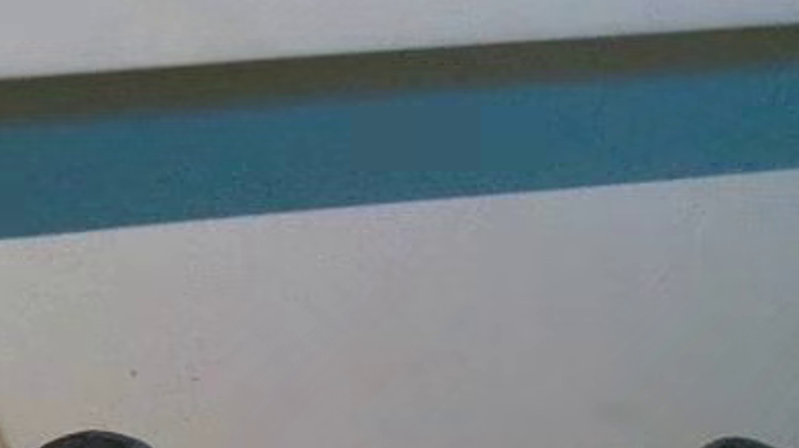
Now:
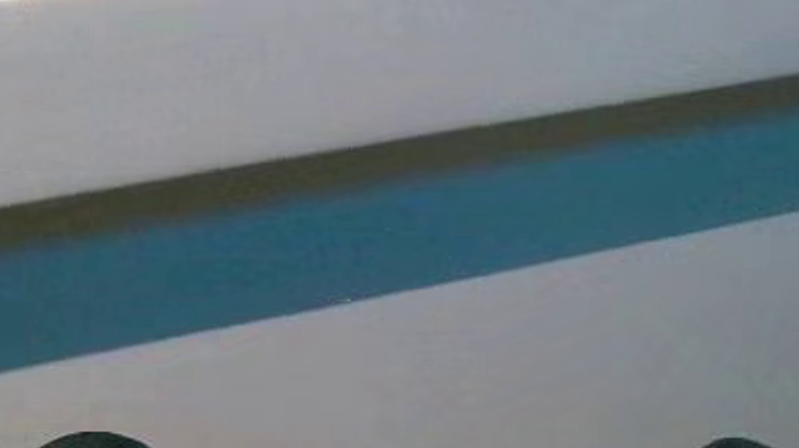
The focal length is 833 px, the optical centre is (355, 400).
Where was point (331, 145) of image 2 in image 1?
[665, 16]
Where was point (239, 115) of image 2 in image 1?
out of view
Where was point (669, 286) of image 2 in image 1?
out of view
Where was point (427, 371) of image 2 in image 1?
[664, 260]
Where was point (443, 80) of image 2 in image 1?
out of view
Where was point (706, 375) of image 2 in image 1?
out of view
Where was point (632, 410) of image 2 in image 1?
out of view
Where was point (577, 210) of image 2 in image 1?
out of view
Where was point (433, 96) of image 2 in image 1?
out of view
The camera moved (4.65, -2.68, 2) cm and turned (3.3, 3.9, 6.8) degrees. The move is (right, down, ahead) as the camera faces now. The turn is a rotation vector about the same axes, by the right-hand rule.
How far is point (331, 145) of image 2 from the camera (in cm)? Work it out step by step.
Match in image 1: (665, 16)
Lens distortion: small
With the camera's turn undone = (665, 16) rotated by (-3.3, -3.9, -6.8) degrees = (553, 51)
Shift in x = 553 - 331 = 222 px
Pixels from centre = 553 - 355 = 198 px
Depth = (focal length × move right - pixels from centre × move ahead) / shift = (833 × 4.65 - 198 × 2) / 222 = (3873.45 - 396) / 222 = 3477.45 / 222 = 15.7 cm
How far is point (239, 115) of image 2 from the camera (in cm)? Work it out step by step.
Match in image 1: out of view, so can't triangulate
Estimated depth ≈ 14.7 cm
